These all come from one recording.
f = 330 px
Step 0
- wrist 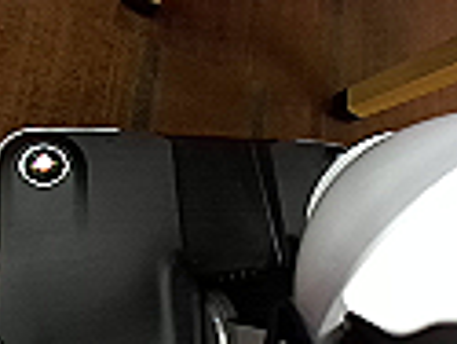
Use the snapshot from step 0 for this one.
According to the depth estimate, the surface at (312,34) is 42 in from the camera.
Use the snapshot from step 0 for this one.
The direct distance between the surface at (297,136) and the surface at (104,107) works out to 21 in.
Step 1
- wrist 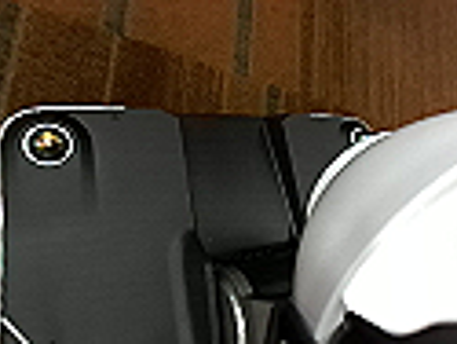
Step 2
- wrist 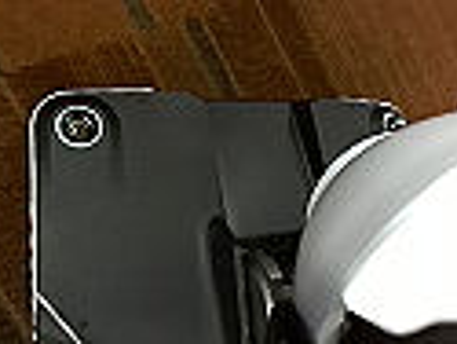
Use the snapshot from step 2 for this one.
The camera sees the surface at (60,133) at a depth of 17 in.
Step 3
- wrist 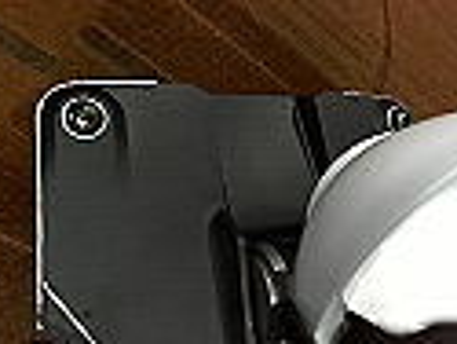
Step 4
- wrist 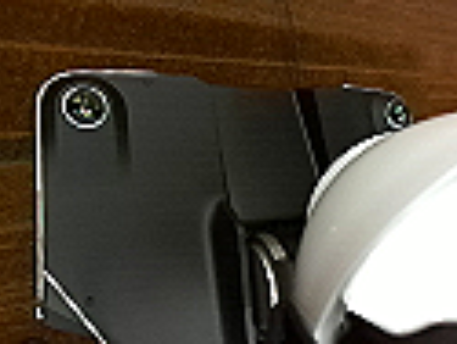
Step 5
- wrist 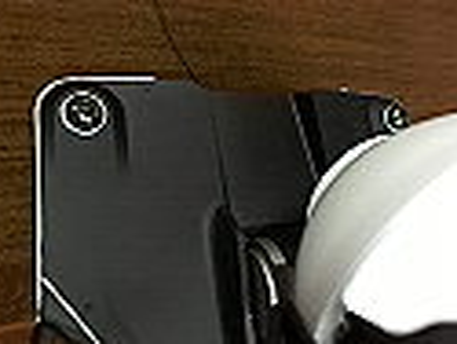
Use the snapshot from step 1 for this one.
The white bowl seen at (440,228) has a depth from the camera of 5 in.
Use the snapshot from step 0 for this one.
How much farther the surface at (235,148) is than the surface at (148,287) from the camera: 5 in.
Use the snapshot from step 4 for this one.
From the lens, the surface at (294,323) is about 4 in away.
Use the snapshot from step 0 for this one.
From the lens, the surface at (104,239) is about 18 in away.
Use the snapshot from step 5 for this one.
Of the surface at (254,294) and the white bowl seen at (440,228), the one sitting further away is the surface at (254,294).
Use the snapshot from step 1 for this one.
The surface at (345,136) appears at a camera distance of 25 in.
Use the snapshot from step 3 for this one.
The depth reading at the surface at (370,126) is 24 in.
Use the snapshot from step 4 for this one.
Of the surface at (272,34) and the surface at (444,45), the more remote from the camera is the surface at (444,45).
